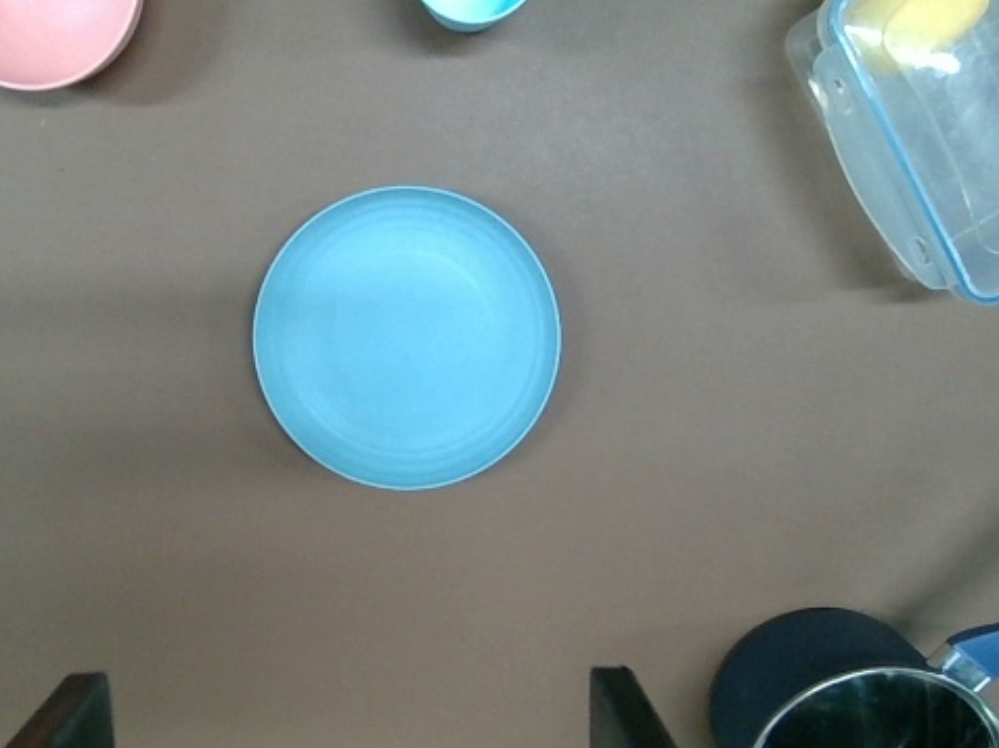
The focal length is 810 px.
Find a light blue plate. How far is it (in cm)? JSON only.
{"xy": [407, 338], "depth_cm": 54.2}
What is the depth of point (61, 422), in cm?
56.5
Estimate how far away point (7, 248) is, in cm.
53.9
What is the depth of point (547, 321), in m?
0.53
